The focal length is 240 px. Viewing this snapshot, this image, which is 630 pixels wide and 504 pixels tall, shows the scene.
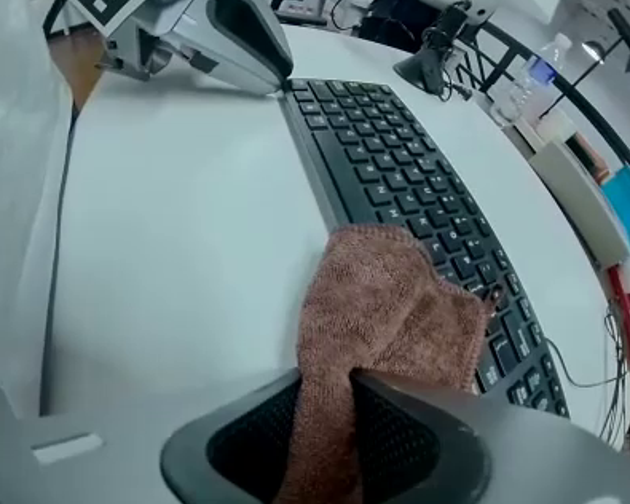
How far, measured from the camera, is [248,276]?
0.125 m

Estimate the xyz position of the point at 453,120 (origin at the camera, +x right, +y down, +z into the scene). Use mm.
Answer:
(199, -192, 293)

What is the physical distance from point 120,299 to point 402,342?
0.145 metres

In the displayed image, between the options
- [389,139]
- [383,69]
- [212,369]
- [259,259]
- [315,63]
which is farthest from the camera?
[383,69]

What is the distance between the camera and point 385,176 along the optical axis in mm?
160

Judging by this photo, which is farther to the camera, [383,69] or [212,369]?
[383,69]

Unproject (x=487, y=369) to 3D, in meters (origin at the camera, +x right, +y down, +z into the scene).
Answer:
(0.098, 0.067, 0.111)

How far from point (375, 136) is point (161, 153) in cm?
16.3

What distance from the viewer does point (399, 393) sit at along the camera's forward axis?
7.3 centimetres

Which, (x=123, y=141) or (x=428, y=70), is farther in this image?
(x=428, y=70)

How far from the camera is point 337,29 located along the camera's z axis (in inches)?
36.18

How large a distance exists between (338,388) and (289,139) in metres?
0.175

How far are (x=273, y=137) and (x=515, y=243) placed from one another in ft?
0.817

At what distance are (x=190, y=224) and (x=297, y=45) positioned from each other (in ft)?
1.097

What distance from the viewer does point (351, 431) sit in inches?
3.40

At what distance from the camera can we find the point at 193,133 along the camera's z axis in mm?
164

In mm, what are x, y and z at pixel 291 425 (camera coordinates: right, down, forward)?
(-11, 72, 87)

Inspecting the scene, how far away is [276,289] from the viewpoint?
0.126 meters

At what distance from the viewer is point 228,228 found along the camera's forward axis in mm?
135

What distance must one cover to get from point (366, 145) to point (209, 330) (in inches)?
6.37

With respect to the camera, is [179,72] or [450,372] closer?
[450,372]

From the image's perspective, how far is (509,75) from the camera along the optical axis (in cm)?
113.7

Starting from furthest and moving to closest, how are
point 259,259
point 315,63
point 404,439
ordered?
1. point 315,63
2. point 259,259
3. point 404,439
